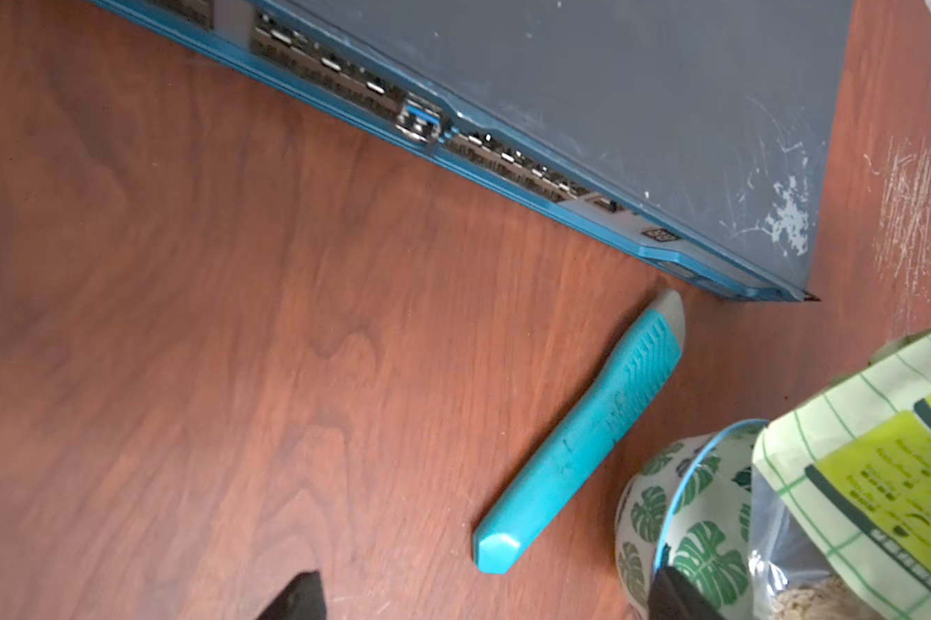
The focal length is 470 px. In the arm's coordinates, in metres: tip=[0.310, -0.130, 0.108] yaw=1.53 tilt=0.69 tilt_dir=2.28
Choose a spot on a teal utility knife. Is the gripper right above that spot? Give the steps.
Teal utility knife: at (647, 355)
Where the gripper would land: (361, 459)
Gap right in the image ~ 0.135 m
Gap up in the image ~ 0.033 m
Image right, in the arm's axes = (cos(yaw), sin(yaw)) = (cos(1.53), sin(1.53)) = (0.041, 0.999)
Image up, in the arm's axes = (-sin(yaw), cos(yaw)) = (-0.999, 0.041)
Move = gap right * image right + gap up * image up = 0.135 * (0.041, 0.999) + 0.033 * (-0.999, 0.041) = (-0.027, 0.136) m
Goal = tip + move = (0.310, -0.130) + (-0.027, 0.136) = (0.283, 0.006) m
Distance to move = sqrt((-0.027)**2 + 0.136**2) = 0.139 m
Lined up (within 0.02 m)? 0.139 >= 0.02, so no
